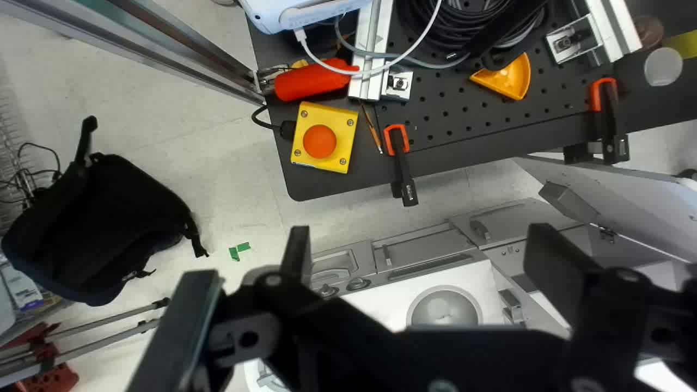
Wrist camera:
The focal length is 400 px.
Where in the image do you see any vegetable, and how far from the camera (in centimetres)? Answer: No vegetable in view, so I can't say.
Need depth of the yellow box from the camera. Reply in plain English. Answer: Its depth is about 49.0 cm.
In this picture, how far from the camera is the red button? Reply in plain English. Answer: I'd estimate 46.4 cm.
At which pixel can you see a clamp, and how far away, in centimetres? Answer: (402, 160), 51.7 cm
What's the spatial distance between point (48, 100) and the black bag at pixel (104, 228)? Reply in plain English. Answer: Straight line: 52.3 cm.
